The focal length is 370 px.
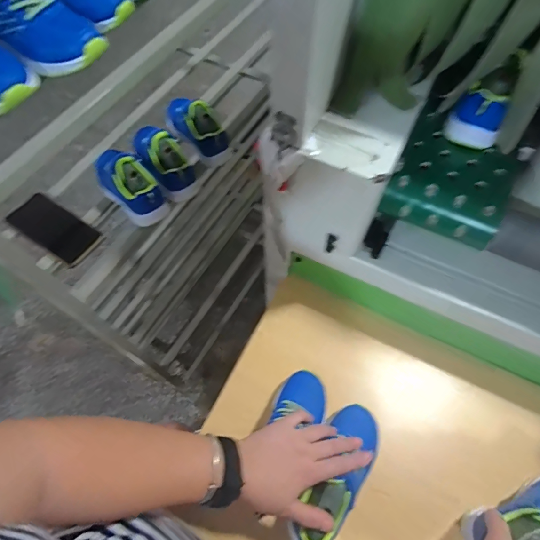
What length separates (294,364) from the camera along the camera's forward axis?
62.8 cm

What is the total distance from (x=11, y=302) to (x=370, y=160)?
1468 millimetres

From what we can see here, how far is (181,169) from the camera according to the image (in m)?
0.578

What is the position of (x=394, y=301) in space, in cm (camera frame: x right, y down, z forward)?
(22.3, 5.6, 66.2)

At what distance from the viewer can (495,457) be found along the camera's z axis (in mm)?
533

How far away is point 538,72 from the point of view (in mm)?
377

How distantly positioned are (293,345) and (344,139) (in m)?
0.352

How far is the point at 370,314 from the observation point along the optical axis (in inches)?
26.62

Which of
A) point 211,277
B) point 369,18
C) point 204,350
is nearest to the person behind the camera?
point 369,18

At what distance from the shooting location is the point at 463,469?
21.36 inches

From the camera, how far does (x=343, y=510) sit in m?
0.452

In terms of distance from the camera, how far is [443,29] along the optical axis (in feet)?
1.292

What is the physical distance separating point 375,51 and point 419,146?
0.441ft

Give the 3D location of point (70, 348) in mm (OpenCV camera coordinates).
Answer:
(-718, 283, 1326)

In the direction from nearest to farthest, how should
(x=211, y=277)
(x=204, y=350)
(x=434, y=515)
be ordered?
1. (x=434, y=515)
2. (x=204, y=350)
3. (x=211, y=277)

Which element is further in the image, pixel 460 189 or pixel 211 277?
pixel 211 277

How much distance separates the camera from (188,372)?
1184 millimetres

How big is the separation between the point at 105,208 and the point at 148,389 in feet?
2.743

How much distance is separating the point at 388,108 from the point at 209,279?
41.72 inches

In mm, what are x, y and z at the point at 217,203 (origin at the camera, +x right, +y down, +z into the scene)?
(-169, -212, 1176)

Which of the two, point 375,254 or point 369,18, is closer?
point 369,18

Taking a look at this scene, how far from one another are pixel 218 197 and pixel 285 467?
2.980 ft

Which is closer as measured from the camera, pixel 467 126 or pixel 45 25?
pixel 45 25
